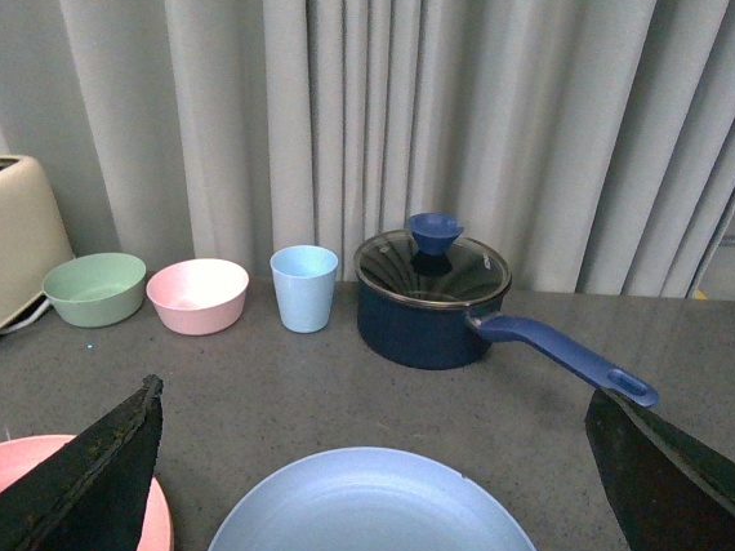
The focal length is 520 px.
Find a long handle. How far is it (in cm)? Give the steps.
Pixel: (498, 328)
Edge pixels: (484, 318), (658, 393)
Apparent span = √((658 - 484)² + (393 - 318)²) = 189 px
Physical span ≈ 15.9 cm
Depth = focal length × physical span / apparent span = 520 × 15.9 / 189 = 43.7 cm
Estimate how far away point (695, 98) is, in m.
0.546
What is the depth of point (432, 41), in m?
0.533
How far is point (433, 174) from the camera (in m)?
0.624
